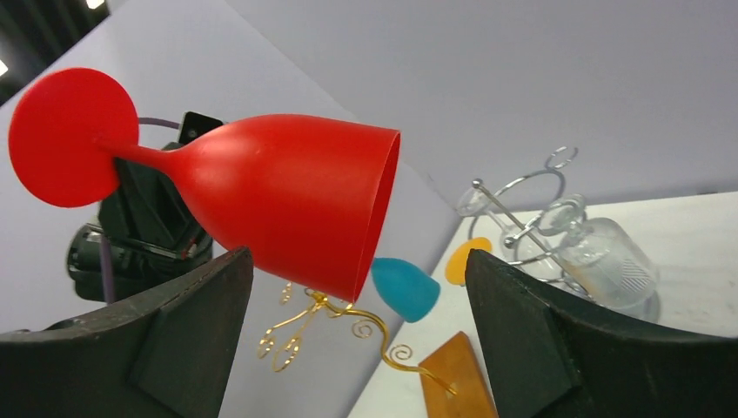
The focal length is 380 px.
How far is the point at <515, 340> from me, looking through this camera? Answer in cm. It's about 10.2 centimeters away.
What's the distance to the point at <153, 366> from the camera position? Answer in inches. I'd estimate 3.1 inches.
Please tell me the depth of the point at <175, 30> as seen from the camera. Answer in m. Approximately 0.800 meters.
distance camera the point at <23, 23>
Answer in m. 2.301 meters from the camera.
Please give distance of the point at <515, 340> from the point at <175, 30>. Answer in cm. About 92.9 centimeters, straight-line.
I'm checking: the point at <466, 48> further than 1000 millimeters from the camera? nope
